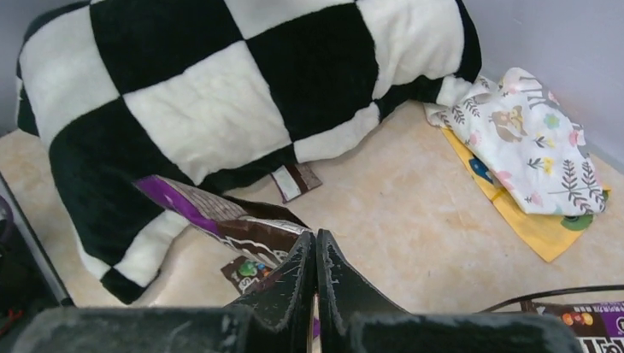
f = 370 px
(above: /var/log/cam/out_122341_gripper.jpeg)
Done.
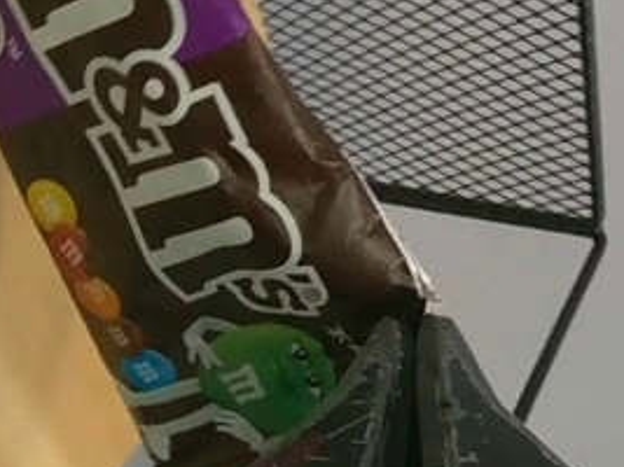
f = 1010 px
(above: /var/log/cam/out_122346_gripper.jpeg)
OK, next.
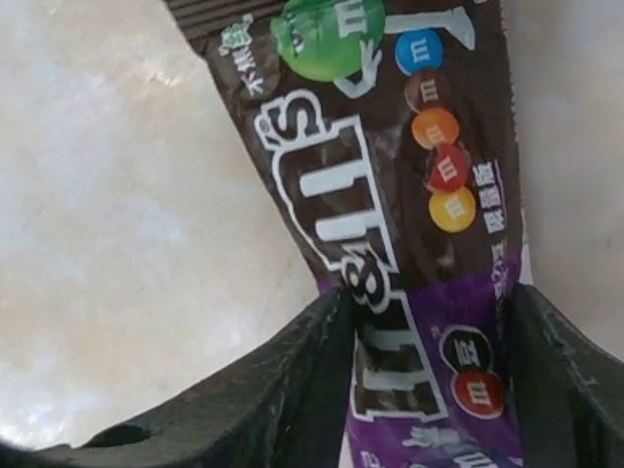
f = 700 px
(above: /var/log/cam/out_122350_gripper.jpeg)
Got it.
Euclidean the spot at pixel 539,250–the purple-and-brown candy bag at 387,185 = 4.6 centimetres.
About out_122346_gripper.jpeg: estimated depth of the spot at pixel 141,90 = 14.0 centimetres.
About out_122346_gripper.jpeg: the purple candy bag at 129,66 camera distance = 13.9 centimetres.
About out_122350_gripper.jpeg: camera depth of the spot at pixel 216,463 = 6.6 centimetres.
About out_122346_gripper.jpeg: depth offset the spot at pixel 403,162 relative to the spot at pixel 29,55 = 11.8 centimetres.
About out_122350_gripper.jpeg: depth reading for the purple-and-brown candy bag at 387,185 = 13.2 centimetres.
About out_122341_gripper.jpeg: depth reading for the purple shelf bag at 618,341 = 25.9 centimetres.
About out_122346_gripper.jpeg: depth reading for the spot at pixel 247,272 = 14.6 centimetres.
